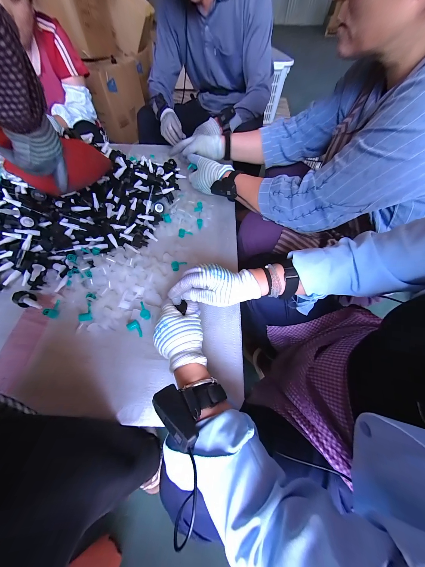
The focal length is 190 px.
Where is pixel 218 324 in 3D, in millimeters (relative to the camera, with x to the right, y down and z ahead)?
(13, 84, 383)

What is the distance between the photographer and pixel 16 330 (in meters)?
0.364

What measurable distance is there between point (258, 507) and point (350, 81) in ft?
2.621

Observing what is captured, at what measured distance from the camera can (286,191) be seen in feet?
1.316

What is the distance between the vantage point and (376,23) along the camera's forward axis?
0.273 m

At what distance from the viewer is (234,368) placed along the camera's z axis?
13.34 inches

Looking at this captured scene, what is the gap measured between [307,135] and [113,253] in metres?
0.634

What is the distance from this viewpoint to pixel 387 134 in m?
0.280

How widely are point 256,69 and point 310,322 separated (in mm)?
927

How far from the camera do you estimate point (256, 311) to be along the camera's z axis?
1.603 ft

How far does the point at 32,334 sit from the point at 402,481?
0.558 m

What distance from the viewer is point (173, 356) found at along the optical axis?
0.982ft

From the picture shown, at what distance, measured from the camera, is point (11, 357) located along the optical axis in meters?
0.340

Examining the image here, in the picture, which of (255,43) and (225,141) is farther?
(255,43)

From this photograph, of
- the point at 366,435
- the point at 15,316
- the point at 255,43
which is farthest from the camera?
the point at 255,43

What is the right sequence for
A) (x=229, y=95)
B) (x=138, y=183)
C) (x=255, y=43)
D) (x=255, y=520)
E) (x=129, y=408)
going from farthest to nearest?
(x=229, y=95) > (x=255, y=43) > (x=138, y=183) > (x=129, y=408) > (x=255, y=520)

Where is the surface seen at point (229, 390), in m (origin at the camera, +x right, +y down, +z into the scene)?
(0.029, 0.183, 0.319)

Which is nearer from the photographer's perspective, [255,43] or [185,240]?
[185,240]

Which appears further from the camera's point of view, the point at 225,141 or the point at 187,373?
the point at 225,141

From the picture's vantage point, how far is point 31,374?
0.317 meters

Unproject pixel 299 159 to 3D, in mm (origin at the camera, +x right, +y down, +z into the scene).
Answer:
(287, -405, 608)

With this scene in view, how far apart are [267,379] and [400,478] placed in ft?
1.158

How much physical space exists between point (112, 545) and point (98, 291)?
2.172 ft
